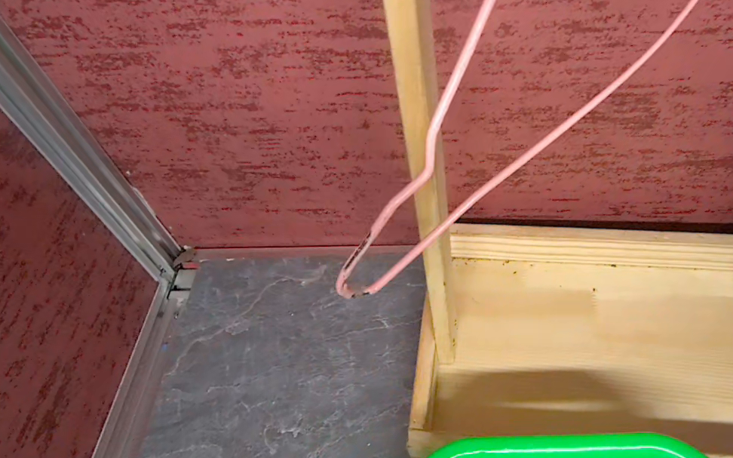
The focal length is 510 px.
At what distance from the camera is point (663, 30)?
38.0cm

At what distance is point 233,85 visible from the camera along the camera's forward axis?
0.50 meters

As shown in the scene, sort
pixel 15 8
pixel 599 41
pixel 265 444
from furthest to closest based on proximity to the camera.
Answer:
pixel 265 444, pixel 15 8, pixel 599 41

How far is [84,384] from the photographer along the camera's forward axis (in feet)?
2.03

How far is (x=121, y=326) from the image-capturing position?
0.68 m

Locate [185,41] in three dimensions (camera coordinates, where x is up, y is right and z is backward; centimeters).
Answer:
(15.3, -15.1, -47.3)

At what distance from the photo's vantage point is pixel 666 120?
44.9 cm

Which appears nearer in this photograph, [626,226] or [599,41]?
[599,41]

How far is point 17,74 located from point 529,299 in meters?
0.53

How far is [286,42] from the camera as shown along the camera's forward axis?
454 mm

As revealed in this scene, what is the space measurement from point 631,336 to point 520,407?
5.68 inches

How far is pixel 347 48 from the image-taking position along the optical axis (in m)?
0.45

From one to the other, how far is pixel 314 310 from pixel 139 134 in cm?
25.4

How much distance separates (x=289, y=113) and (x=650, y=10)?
33.9 centimetres

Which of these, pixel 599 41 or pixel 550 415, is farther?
pixel 550 415

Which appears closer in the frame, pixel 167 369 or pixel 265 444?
pixel 265 444

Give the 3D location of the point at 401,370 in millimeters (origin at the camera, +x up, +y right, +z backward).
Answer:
(-143, 42, -557)

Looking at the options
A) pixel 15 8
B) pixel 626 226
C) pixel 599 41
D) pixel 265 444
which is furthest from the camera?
pixel 626 226

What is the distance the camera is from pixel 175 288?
0.71 meters

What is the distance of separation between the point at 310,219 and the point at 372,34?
10.79 inches

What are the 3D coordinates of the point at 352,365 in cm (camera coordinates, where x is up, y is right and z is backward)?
(-14.0, -1.0, -57.2)

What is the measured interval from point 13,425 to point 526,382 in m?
0.48

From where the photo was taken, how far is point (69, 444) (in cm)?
59.9
